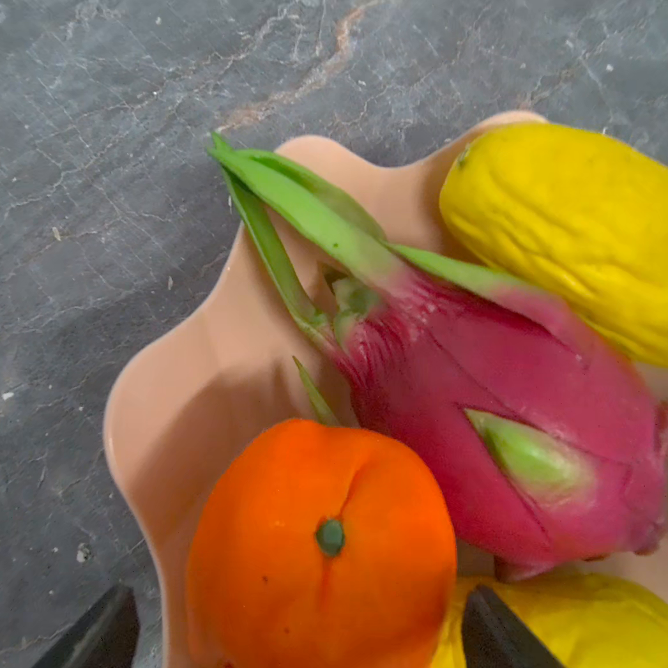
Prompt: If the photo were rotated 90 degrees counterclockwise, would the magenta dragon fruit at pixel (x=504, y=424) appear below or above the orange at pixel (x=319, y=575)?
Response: above

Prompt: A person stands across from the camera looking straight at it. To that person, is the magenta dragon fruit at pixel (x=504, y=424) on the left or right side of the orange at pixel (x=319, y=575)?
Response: left

